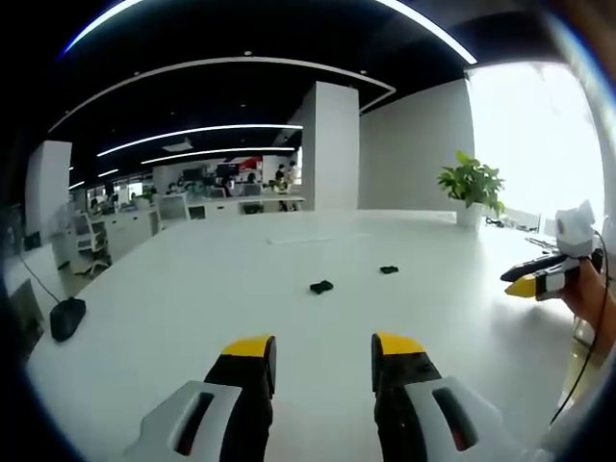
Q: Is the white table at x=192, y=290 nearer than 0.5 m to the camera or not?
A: Yes.
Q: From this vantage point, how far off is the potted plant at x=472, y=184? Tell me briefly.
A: From the viewpoint of this photo, the potted plant at x=472, y=184 is 0.66 m away.
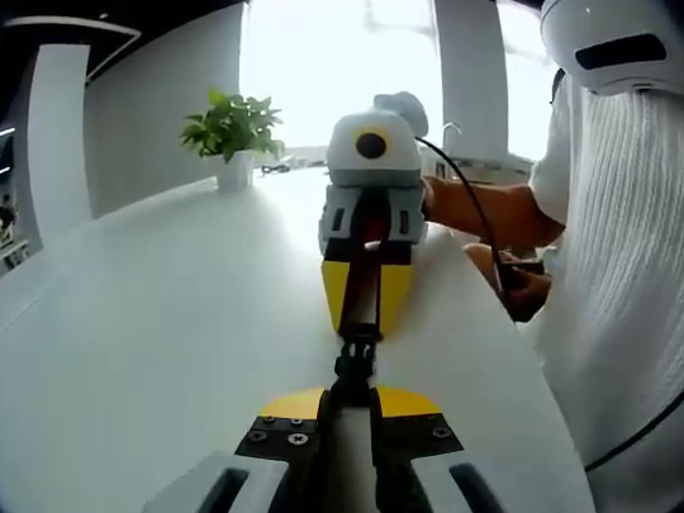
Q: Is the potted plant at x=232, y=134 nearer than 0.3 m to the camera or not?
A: No.
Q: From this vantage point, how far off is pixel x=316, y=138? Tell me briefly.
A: From the viewpoint of this photo, pixel x=316, y=138 is 2.07 m away.
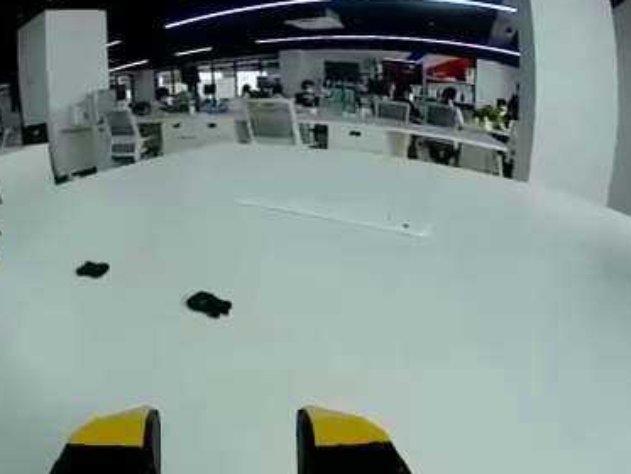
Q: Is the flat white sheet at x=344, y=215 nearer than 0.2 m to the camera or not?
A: No.
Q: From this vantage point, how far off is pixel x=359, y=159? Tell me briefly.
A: From the viewpoint of this photo, pixel x=359, y=159 is 0.87 m away.
